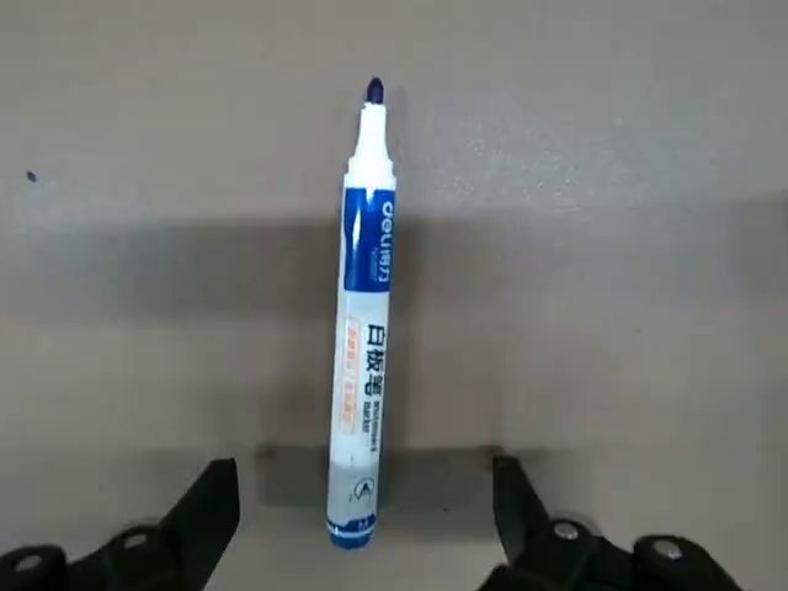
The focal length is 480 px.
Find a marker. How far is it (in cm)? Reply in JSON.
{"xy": [371, 184], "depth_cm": 12.9}
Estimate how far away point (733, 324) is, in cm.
14.1
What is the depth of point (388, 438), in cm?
15.1
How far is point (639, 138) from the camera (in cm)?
13.5
